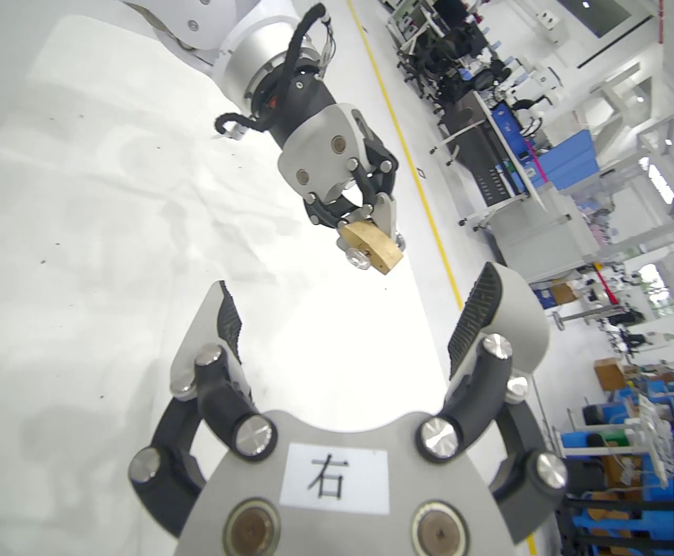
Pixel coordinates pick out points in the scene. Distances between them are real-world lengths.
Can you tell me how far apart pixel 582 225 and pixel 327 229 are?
11.031 ft

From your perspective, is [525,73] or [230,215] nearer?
[230,215]

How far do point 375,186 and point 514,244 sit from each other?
356.3 centimetres

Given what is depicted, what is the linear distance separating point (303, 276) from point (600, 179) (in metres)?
3.71

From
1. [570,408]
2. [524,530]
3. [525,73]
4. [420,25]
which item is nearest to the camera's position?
[524,530]

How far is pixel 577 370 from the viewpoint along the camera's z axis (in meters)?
3.44

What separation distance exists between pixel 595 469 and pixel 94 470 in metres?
2.53

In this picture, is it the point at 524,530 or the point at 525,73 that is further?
the point at 525,73

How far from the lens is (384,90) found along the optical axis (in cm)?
325.0

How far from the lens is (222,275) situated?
29.7 cm

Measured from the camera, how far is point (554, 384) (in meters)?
2.73

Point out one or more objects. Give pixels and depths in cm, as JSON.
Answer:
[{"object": "wrinkled white covering", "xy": [106, 211], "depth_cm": 25.4}, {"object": "brass padlock", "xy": [376, 251], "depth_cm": 17.6}]

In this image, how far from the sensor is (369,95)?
286.5 centimetres

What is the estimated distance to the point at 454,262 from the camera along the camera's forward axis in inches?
94.74

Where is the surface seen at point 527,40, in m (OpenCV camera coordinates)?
(3.924, -4.667, 4.615)

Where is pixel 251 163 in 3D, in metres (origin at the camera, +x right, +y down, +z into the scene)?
(-0.130, -0.164, 0.387)

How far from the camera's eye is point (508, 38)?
4741mm

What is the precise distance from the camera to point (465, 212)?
3.19 metres
